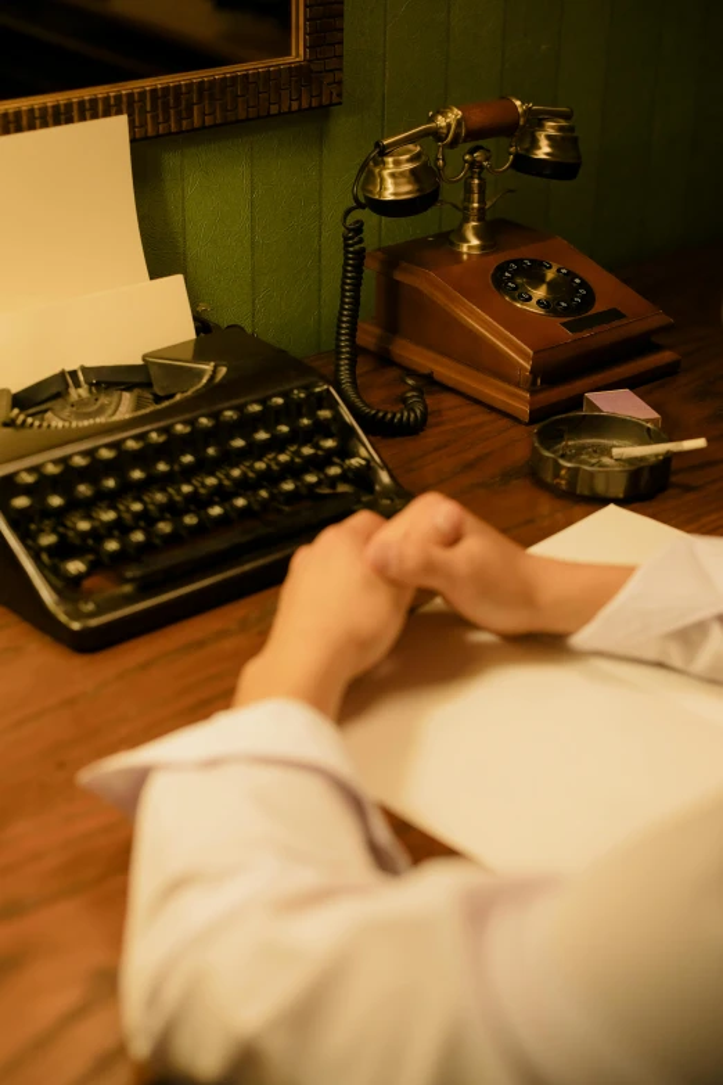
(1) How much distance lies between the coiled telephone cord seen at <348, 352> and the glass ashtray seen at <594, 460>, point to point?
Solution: I'd say 24.1 cm.
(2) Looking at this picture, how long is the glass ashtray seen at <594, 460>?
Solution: Looks like 10.6 cm.
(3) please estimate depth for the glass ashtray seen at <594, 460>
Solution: Approximately 153.3 cm.
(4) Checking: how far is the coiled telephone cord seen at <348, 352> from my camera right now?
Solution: The coiled telephone cord seen at <348, 352> sits about 164.4 cm away.
